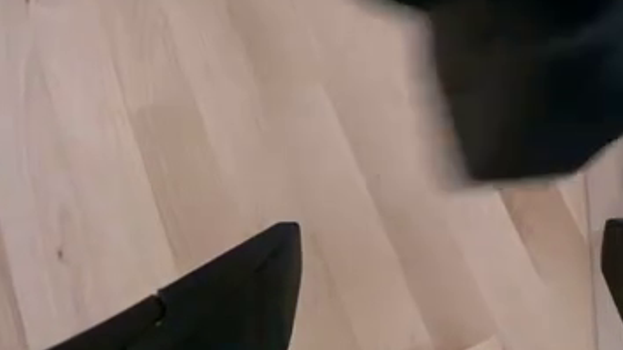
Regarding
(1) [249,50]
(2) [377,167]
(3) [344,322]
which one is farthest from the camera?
(1) [249,50]

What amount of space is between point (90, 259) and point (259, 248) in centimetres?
34.0

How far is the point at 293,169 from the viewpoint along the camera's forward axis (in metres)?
0.426

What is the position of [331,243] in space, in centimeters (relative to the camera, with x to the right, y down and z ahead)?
(1.6, 4.8, 41.0)

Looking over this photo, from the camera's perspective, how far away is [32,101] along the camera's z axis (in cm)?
44.0

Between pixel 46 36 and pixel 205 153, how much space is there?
151 millimetres

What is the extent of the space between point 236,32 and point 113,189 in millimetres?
149

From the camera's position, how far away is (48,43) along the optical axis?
455 millimetres

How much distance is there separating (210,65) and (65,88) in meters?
0.102

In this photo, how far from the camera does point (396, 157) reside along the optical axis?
43.0 cm

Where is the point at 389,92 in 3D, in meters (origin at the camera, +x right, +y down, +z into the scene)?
(0.063, -0.066, 0.448)

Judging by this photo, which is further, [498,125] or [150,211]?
[150,211]

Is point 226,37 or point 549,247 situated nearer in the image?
point 549,247

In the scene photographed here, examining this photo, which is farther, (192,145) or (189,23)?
(189,23)

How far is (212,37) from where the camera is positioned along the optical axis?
459mm

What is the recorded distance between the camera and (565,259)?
16.01 inches

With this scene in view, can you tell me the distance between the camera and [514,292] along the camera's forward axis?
1.308 ft

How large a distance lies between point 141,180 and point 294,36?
0.159m

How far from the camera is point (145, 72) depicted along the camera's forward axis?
0.449 m

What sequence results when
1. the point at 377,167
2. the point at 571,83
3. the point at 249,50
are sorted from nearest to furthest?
1. the point at 571,83
2. the point at 377,167
3. the point at 249,50

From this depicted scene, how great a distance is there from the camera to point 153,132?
0.434 metres

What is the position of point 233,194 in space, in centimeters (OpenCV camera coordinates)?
(-5.3, 1.3, 42.0)

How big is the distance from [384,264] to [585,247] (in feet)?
0.510
